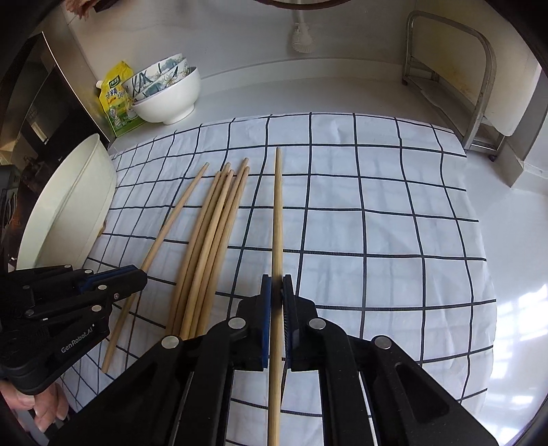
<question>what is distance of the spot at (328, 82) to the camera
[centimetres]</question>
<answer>29.1 centimetres.</answer>
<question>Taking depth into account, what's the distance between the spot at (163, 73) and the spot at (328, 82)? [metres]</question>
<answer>0.274 metres.</answer>
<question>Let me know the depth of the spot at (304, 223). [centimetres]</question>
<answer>16.6 centimetres.</answer>
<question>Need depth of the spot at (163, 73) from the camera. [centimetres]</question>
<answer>21.3 centimetres.</answer>
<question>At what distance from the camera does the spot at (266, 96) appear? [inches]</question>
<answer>11.5 inches.</answer>
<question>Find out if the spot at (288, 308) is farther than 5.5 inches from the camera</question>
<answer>No.</answer>
